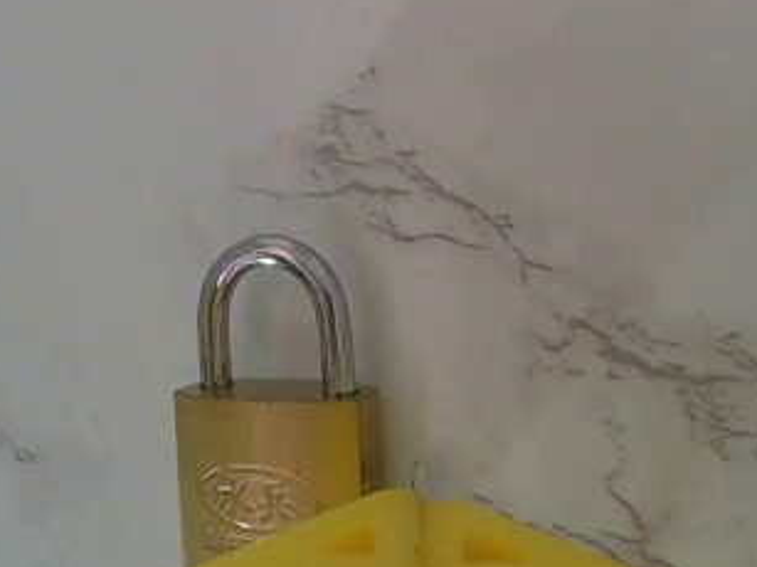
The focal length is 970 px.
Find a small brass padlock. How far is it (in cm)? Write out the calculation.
Position in the image: (274, 449)
Opposite edges: (176, 403), (373, 392)
Span in pixels = √((373 − 176)² + (403 − 392)²) = 197 px
Physical span ≈ 2.4 cm
Distance = focal length × physical span ÷ span in pixels = 970 × 2.4 ÷ 197 = 11.8 cm
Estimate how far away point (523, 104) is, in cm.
10.6
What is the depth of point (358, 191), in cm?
11.5
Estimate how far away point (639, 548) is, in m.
0.102
